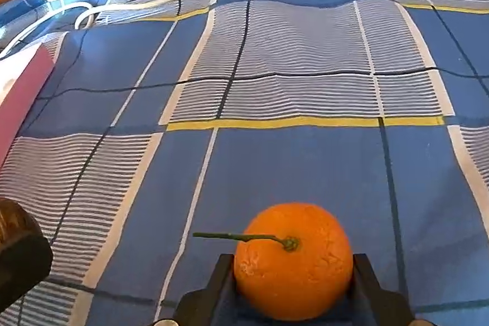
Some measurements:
Can I get the width of the orange at (x=294, y=278)? Round it.
Answer:
4 cm
What distance is the orange at (x=294, y=278) from the camera at? Round it.
Answer:
10 cm
